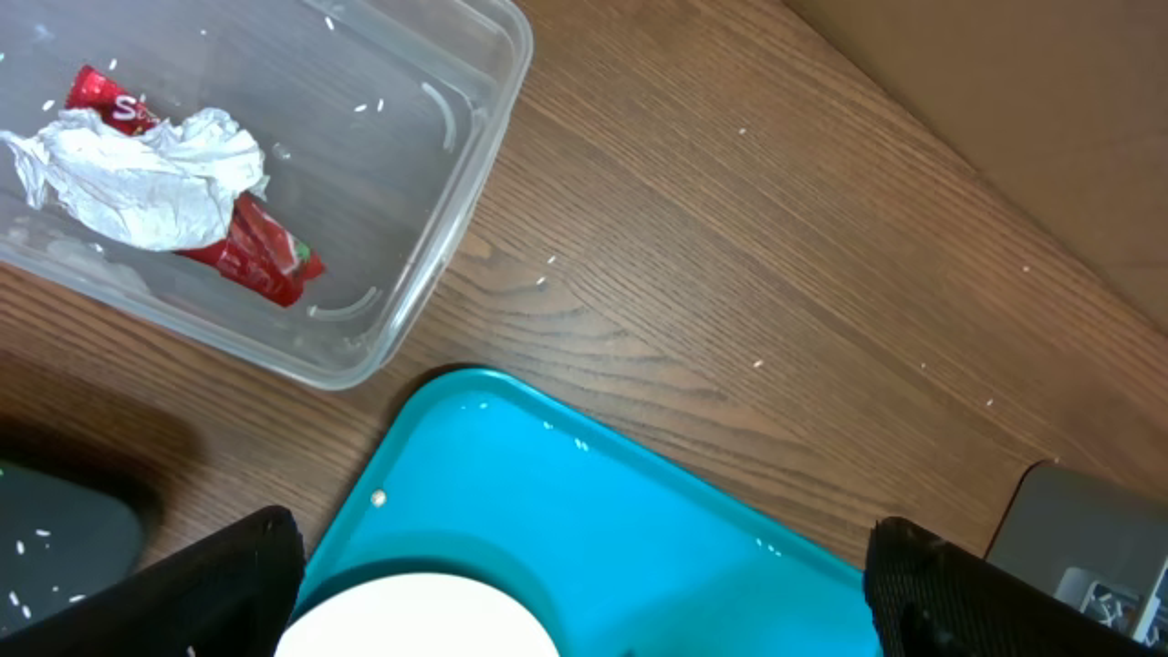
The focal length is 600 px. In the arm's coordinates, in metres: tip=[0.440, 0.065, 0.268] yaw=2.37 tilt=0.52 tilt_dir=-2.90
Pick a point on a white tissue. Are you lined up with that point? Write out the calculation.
White tissue: at (152, 185)
Where the gripper would land: (454, 378)
Error right in the image ≈ -0.138 m
Error up in the image ≈ 0.095 m
Image right, in the arm's axes = (cos(yaw), sin(yaw)) = (cos(2.37), sin(2.37)) = (-0.717, 0.697)
Image up, in the arm's axes = (-sin(yaw), cos(yaw)) = (-0.697, -0.717)
Move = error right · image right + error up · image up = -0.138 · (-0.717, 0.697) + 0.095 · (-0.697, -0.717) = (0.033, -0.164) m
Goal = tip + move = (0.440, 0.065) + (0.033, -0.164) = (0.473, -0.099) m
Distance to move = √(0.033² + (-0.164)²) = 0.167 m
Lined up (within 0.02 m)? 0.167 ≥ 0.02, so no
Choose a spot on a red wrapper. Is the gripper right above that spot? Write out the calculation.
Red wrapper: at (261, 256)
Where the gripper would land: (454, 378)
Error right in the image ≈ -0.098 m
Error up in the image ≈ 0.066 m
Image right, in the arm's axes = (cos(yaw), sin(yaw)) = (cos(2.37), sin(2.37)) = (-0.717, 0.697)
Image up, in the arm's axes = (-sin(yaw), cos(yaw)) = (-0.697, -0.717)
Move = error right · image right + error up · image up = -0.098 · (-0.717, 0.697) + 0.066 · (-0.697, -0.717) = (0.024, -0.116) m
Goal = tip + move = (0.440, 0.065) + (0.024, -0.116) = (0.464, -0.051) m
Distance to move = √(0.024² + (-0.116)²) = 0.118 m
Lined up (within 0.02 m)? 0.118 ≥ 0.02, so no
